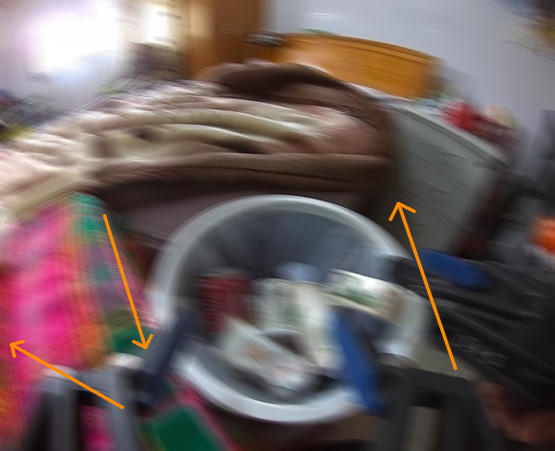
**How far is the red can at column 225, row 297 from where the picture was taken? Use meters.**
0.233 meters

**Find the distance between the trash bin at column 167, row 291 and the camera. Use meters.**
0.189 meters

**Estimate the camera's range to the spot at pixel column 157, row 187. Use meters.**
0.394 meters

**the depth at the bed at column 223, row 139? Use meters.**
0.556 meters

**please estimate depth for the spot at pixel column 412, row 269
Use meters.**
0.140 meters

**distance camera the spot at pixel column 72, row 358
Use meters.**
0.125 meters

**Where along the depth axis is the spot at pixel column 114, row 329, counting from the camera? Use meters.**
0.155 meters

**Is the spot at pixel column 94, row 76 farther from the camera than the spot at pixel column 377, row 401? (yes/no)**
yes

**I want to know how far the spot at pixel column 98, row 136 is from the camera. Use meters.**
0.574 meters

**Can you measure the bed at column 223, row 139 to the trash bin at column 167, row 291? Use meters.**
0.453 meters

